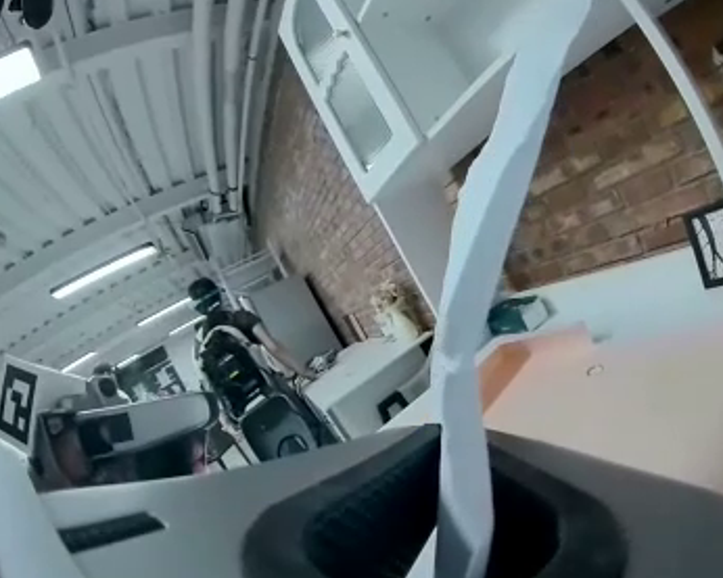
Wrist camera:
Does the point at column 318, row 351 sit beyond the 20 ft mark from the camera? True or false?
False.

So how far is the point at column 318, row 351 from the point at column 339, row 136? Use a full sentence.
A straight line from the point at column 318, row 351 to the point at column 339, row 136 would be 7.3 ft long.

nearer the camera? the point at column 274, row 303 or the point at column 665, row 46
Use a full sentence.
Of the point at column 274, row 303 and the point at column 665, row 46, the one in front from the camera's view is the point at column 665, row 46.

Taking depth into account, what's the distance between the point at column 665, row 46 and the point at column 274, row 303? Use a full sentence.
The 3D distance between the point at column 665, row 46 and the point at column 274, row 303 comes to 9.4 ft.

